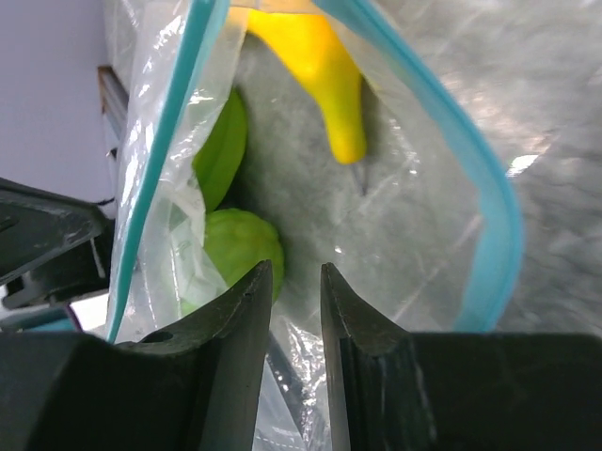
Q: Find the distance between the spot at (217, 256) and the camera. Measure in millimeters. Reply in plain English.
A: The spot at (217, 256) appears at a camera distance of 201 mm.
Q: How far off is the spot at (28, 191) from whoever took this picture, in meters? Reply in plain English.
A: The z-distance from the camera to the spot at (28, 191) is 0.180 m.
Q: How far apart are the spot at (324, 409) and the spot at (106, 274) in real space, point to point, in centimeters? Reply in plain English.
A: The real-world distance between the spot at (324, 409) and the spot at (106, 274) is approximately 22.8 cm.
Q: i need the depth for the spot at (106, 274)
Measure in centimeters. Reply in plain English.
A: The camera sees the spot at (106, 274) at a depth of 33.6 cm.
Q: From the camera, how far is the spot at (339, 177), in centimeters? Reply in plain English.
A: The spot at (339, 177) sits 17.5 cm from the camera.
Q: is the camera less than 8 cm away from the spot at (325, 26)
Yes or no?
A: no
